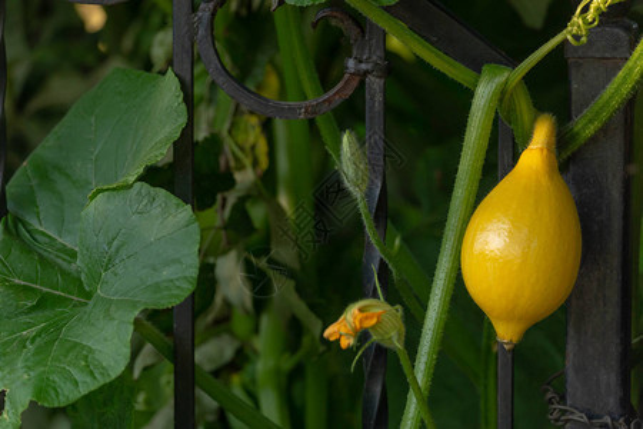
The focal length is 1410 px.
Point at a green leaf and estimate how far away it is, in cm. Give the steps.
Location: (96, 152)
Edges: (23, 222), (175, 76)
Size in pixels = sqrt((175 - 23)^2 + (222 - 76)^2) = 211 px
True size ≈ 14.9 cm
Depth = focal length * true size / size in pixels = 1410 * 14.9 / 211 = 99.6 cm
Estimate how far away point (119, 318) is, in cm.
83.6
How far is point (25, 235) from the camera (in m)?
0.98
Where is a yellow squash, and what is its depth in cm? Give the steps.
Location: (525, 240)
Edges: (507, 346), (547, 115)
Size in pixels = sqrt((547 - 507)^2 + (346 - 115)^2) = 234 px
True size ≈ 13.3 cm
Depth = focal length * true size / size in pixels = 1410 * 13.3 / 234 = 80.1 cm
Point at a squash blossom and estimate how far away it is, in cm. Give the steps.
Location: (369, 321)
Edges: (325, 331), (403, 323)
Size in pixels = sqrt((403 - 325)^2 + (331 - 323)^2) = 78 px
True size ≈ 4.3 cm
Depth = focal length * true size / size in pixels = 1410 * 4.3 / 78 = 77.7 cm
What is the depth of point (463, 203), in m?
0.83
